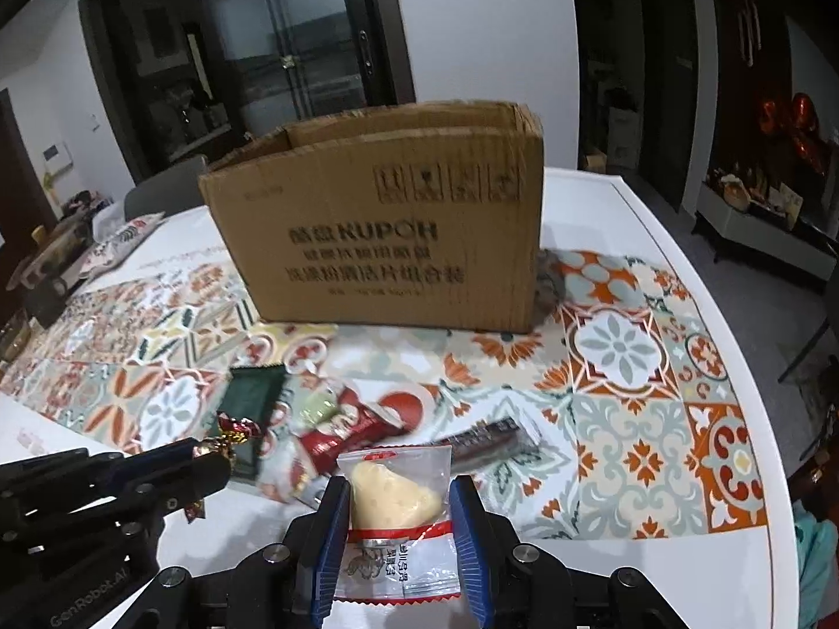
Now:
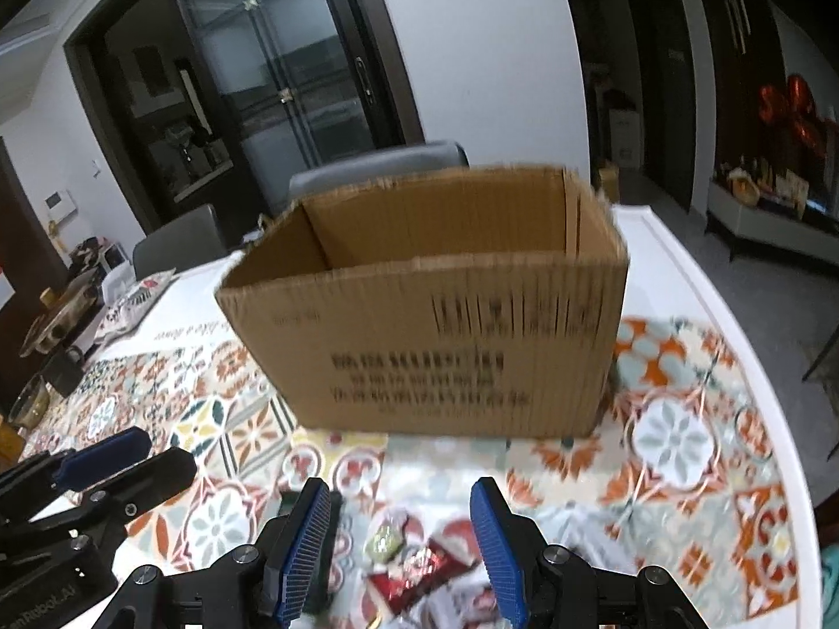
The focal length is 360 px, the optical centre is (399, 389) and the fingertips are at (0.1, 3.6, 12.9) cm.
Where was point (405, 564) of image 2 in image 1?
[334, 419]
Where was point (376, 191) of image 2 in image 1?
[351, 118]
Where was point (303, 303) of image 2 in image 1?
[270, 178]
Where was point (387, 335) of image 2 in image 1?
[336, 206]
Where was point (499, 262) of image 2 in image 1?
[427, 133]
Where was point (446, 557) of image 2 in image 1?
[377, 419]
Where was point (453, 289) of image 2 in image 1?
[390, 159]
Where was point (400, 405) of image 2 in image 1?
[348, 283]
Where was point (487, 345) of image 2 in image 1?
[421, 213]
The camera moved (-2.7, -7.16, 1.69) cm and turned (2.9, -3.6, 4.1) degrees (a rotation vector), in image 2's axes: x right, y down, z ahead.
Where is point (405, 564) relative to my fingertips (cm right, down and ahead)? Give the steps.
Match in image 1: (334, 419)
Lens distortion: too large to triangulate
Depth ≈ 19.6 cm
Right of the camera ≈ 0.3 cm
Down from the camera ≈ 10.4 cm
From the fingertips = (right, down, depth) - fingertips = (0.3, 10.4, 19.6) - (0.1, 3.6, 12.9) = (0.2, 6.8, 6.7) cm
Would closing now pinch that exact spot? no
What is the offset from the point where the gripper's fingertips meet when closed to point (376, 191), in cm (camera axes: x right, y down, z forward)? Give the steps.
Match in image 1: (351, 118)
Lens distortion: too large to triangulate
Depth ≈ 25.9 cm
Right of the camera ≈ -1.9 cm
Down from the camera ≈ -16.0 cm
From the fingertips = (right, down, depth) - fingertips = (-1.9, -16.0, 25.9) - (0.1, 3.6, 12.9) = (-2.0, -19.6, 13.0) cm
Would closing now pinch that exact spot? no
